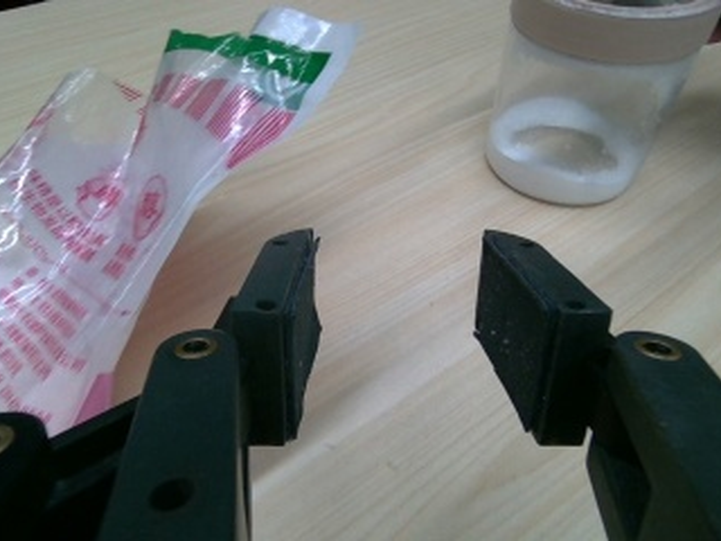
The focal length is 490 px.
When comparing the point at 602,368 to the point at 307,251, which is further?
the point at 307,251

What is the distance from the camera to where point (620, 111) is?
0.211 m

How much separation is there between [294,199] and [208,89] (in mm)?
103

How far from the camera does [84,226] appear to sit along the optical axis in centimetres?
16.3

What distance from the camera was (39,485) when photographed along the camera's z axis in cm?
5.7

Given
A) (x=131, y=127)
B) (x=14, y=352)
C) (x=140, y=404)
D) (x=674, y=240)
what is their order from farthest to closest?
1. (x=674, y=240)
2. (x=131, y=127)
3. (x=14, y=352)
4. (x=140, y=404)

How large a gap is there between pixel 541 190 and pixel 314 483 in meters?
0.172

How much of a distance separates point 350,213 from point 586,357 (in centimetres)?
17.6

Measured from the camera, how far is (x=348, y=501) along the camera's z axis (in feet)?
0.514

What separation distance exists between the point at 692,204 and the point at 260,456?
0.784 feet

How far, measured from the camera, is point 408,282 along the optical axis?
215 millimetres

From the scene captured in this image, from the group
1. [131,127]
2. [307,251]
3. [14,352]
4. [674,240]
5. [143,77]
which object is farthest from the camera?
[143,77]

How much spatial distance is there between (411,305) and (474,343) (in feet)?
0.100

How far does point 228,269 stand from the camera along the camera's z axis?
0.726 ft

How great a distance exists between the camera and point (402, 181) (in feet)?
0.854

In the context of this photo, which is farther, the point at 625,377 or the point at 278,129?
the point at 278,129

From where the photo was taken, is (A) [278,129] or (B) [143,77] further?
(B) [143,77]

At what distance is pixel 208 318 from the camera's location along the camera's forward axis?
0.670 feet

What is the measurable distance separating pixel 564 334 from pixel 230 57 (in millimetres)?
134

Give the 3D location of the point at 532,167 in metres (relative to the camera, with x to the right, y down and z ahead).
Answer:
(0.084, -0.050, 0.236)

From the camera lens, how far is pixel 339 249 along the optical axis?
0.228 m

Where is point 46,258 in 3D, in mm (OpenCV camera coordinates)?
(-101, -4, 158)

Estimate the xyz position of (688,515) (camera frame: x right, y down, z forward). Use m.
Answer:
(0.034, 0.025, 0.050)
